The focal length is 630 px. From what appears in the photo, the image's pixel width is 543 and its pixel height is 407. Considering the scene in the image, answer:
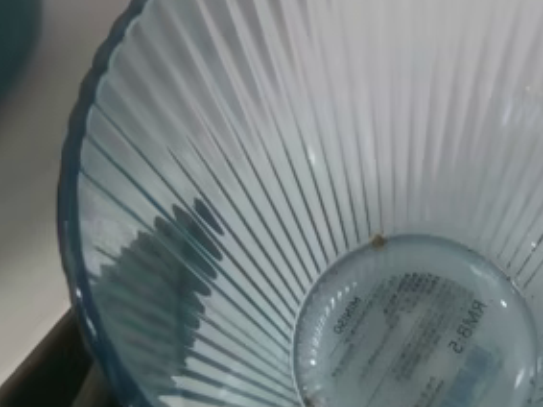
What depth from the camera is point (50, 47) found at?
0.229m

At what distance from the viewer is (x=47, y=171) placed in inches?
8.19

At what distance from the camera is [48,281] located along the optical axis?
0.192 m

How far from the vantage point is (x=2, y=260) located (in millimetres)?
197

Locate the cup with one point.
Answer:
(465, 143)

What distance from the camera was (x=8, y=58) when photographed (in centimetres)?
18.7
